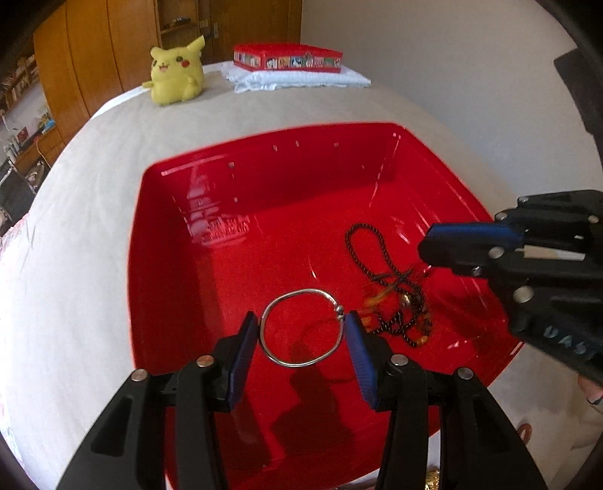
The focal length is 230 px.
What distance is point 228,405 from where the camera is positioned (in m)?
0.062

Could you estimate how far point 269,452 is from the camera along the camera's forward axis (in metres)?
0.111

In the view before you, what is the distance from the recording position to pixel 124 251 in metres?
0.180

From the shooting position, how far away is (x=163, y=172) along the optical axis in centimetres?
15.9

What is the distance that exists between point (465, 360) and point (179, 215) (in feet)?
0.935

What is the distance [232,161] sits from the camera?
0.595ft

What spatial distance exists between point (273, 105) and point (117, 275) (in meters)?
0.367

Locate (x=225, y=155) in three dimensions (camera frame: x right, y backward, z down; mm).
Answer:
(-64, -174, -85)

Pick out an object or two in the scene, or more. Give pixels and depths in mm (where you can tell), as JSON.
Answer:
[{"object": "folded white cloth", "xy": [297, 80], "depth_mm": 418}, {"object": "black beaded necklace", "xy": [417, 296]}, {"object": "red flat box", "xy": [288, 55]}, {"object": "beige-covered counter", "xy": [83, 227]}, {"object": "yellow plush toy", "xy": [176, 72]}, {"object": "silver ring bangle", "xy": [302, 332]}]

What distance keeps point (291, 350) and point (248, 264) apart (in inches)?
3.00

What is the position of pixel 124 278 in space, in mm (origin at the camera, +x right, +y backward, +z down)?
(-162, -166, 20)

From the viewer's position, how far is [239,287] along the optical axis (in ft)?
0.571

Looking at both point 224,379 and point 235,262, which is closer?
point 224,379

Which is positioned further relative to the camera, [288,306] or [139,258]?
[288,306]

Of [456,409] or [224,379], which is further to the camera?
[224,379]

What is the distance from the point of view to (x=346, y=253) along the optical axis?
0.195m

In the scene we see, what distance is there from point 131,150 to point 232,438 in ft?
1.347

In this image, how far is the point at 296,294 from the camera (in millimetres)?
172
